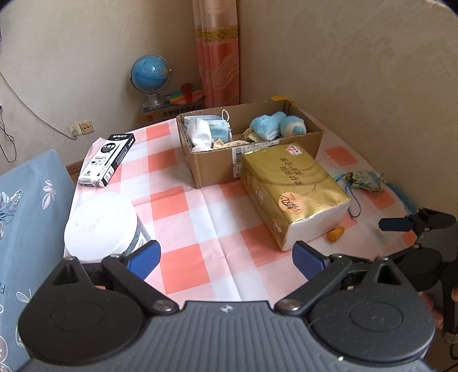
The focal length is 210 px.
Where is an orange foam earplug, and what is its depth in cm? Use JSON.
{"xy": [335, 234], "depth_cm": 24.7}
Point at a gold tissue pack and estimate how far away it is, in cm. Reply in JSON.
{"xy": [292, 191], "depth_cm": 23.7}
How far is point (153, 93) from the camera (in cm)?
100.5
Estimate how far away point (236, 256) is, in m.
0.250
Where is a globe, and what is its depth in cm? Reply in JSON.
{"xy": [151, 75], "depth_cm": 88.2}
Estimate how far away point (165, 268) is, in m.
0.242
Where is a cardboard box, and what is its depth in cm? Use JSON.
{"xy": [214, 166], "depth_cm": 30.5}
